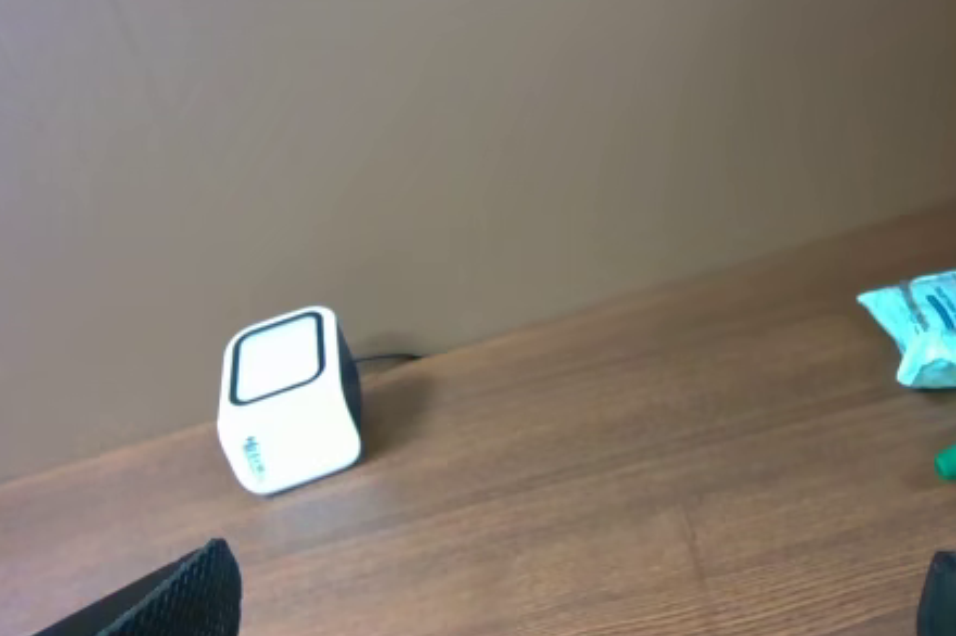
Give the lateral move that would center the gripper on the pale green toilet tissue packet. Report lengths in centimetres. About 21.2 cm to the right.
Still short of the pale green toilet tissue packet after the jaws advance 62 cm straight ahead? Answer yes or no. No.
